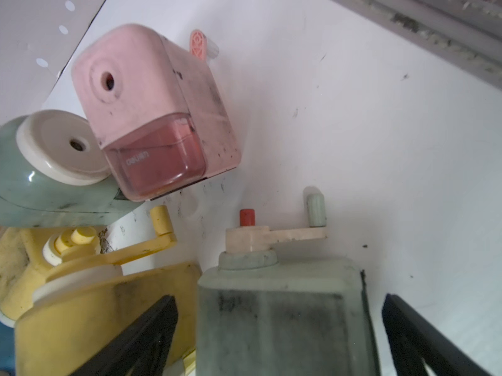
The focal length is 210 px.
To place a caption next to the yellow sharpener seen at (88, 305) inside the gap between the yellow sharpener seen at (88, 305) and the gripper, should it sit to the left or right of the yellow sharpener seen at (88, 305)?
right

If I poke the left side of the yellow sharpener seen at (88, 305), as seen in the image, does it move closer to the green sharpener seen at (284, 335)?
yes

